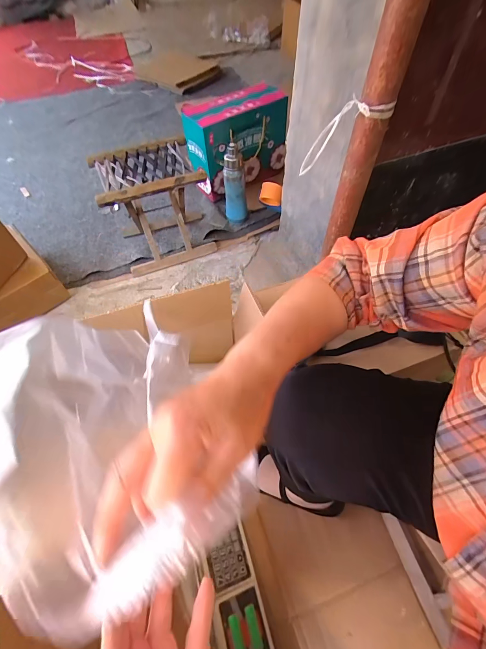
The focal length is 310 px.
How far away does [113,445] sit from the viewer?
0.28m

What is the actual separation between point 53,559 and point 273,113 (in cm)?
122.5

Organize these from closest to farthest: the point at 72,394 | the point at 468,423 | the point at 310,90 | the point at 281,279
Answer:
1. the point at 468,423
2. the point at 72,394
3. the point at 310,90
4. the point at 281,279

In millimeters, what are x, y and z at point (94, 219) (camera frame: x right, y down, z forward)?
(-514, -362, 1086)

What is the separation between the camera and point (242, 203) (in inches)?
40.19

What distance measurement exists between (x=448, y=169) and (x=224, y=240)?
62.4 centimetres

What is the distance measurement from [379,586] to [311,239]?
72.3 cm

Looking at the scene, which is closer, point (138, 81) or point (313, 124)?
point (313, 124)

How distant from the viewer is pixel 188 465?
7.52 inches

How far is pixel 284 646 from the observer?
51.8cm

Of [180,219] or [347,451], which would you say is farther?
[180,219]

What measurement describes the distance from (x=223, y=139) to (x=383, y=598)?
1.24m

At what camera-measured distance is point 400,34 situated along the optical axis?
1.158ft

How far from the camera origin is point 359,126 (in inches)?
17.84

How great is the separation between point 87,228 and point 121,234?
0.12 m

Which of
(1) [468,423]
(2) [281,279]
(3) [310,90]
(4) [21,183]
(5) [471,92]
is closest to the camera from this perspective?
(1) [468,423]

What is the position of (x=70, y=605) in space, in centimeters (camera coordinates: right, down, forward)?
(-8.6, 14.0, 15.6)

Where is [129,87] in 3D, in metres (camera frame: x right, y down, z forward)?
(-0.667, -1.397, 1.849)

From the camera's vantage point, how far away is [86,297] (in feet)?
3.10

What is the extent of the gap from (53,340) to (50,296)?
0.66 meters

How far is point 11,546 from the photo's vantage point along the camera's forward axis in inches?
6.20

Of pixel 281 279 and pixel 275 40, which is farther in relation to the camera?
pixel 275 40

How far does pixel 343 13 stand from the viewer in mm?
476
